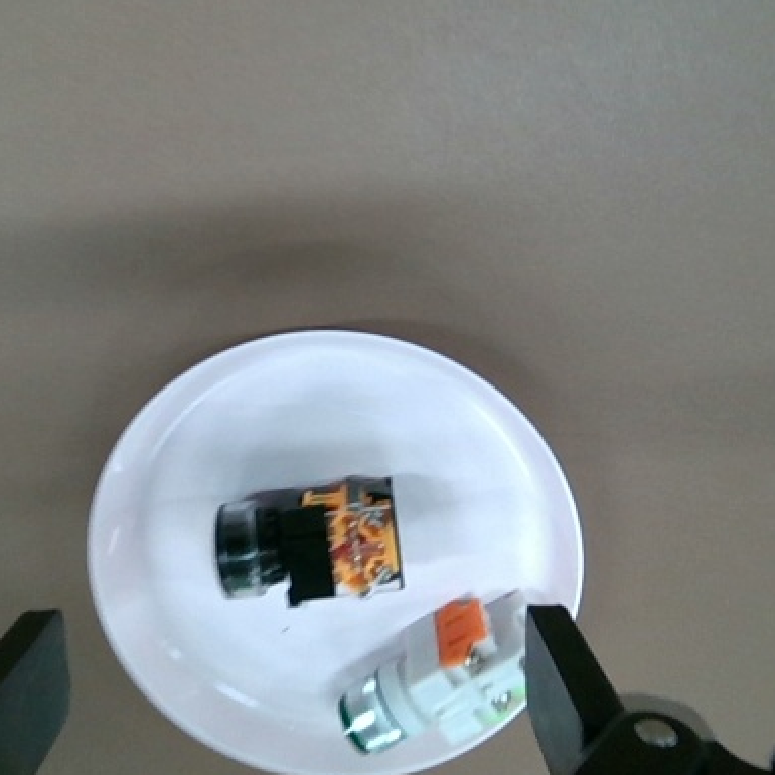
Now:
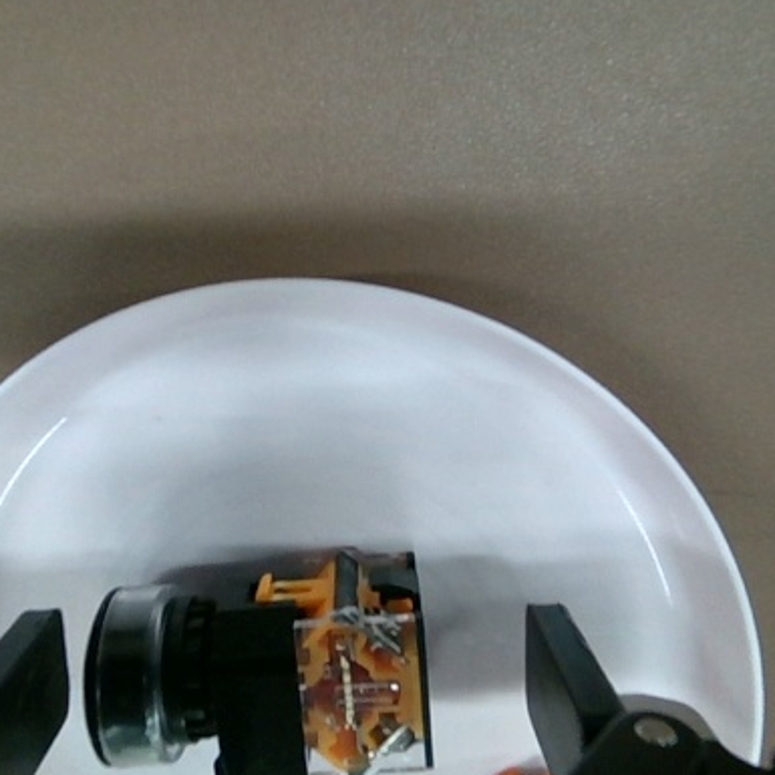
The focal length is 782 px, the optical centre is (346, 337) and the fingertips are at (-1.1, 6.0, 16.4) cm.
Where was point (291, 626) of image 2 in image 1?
[323, 516]
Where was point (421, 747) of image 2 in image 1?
[397, 579]
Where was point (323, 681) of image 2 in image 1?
[342, 545]
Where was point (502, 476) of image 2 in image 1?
[439, 432]
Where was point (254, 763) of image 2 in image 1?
[308, 590]
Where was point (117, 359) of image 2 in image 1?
[219, 375]
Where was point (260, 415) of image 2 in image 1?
[300, 402]
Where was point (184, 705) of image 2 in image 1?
[269, 562]
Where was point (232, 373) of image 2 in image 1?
[283, 380]
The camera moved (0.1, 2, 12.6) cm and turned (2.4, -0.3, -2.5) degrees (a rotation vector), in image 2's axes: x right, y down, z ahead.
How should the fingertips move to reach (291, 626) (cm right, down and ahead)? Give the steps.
Match in image 1: (323, 516)
Lens distortion: small
With the camera's turn undone = (323, 516) rotated by (-2.4, 0.3, 2.5) degrees = (318, 550)
Shift in y = 550 − 626 = -76 px
Pixels from centre = 550 − 337 = 213 px
Depth = (focal length × move down − pixels from centre × move ahead) ÷ shift = (782 × 2 − 213 × 12.6) ÷ (-76) = (1564 − 2683.8) ÷ (-76) = -1119.8 ÷ (-76) = 14.7 cm
Right of the camera = (x − centre x) × depth ÷ focal length = (291 − 346) × 14.7 ÷ 782 = -1.0 cm
Down from the camera = (y − centre y) × depth ÷ focal length = (626 − 337) × 14.7 ÷ 782 = 5.4 cm
From the fingertips = (right, down, depth) − fingertips = (-1.0, 5.4, 14.7) − (-1.1, 6.0, 16.4) = (0.1, -0.6, -1.7) cm
Is that point where the fingertips would close? yes
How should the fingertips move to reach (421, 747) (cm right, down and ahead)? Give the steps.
Match in image 1: (397, 579)
Lens distortion: small
With the camera's turn undone = (397, 579) rotated by (-2.4, 0.3, 2.5) degrees = (390, 618)
Shift in y = 618 − 747 = -129 px
Pixels from centre = 618 − 337 = 281 px
Depth = (focal length × move down − pixels from centre × move ahead) ÷ shift = (782 × 2 − 281 × 12.6) ÷ (-129) = (1564 − 3540.6) ÷ (-129) = -1976.6 ÷ (-129) = 15.3 cm
Right of the camera = (x − centre x) × depth ÷ focal length = (421 − 346) × 15.3 ÷ 782 = 1.5 cm
Down from the camera = (y − centre y) × depth ÷ focal length = (747 − 337) × 15.3 ÷ 782 = 8.0 cm
From the fingertips = (right, down, depth) − fingertips = (1.5, 8.0, 15.3) − (-1.1, 6.0, 16.4) = (2.6, 2.0, -1.1) cm
Is that point where the fingertips would close? no
